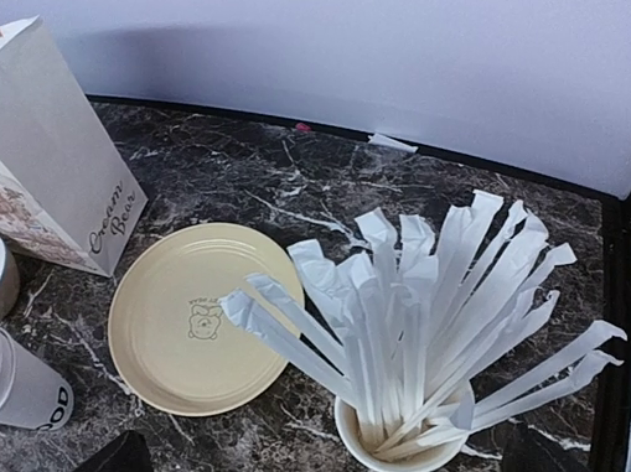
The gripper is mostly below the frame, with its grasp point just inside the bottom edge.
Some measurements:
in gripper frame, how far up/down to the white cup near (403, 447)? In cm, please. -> Down 13.3 centimetres
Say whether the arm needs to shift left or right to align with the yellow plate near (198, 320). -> Left
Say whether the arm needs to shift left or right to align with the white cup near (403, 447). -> Right
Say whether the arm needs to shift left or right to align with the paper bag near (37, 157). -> Left
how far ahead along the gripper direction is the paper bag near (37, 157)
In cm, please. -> 24.5 centimetres
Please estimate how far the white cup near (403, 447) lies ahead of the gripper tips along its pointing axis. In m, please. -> 0.103 metres
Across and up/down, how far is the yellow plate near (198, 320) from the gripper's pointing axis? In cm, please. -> Left 12.9 centimetres / down 15.3 centimetres
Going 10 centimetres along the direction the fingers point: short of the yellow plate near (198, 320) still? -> Yes
